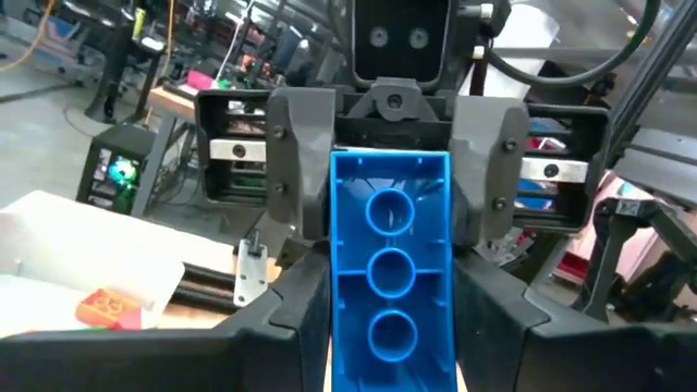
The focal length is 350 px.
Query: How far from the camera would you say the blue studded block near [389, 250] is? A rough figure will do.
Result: Approximately 9 cm.
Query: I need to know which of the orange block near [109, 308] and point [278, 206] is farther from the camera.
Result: Looks like the orange block near [109, 308].
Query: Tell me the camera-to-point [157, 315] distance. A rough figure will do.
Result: It's about 38 cm away.
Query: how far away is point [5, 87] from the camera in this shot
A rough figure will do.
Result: Close to 288 cm.
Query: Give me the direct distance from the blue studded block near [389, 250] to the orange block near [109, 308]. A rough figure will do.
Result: The distance is about 41 cm.
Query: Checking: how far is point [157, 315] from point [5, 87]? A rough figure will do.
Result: approx 377 cm
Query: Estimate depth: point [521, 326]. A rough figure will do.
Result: Depth: 6 cm.
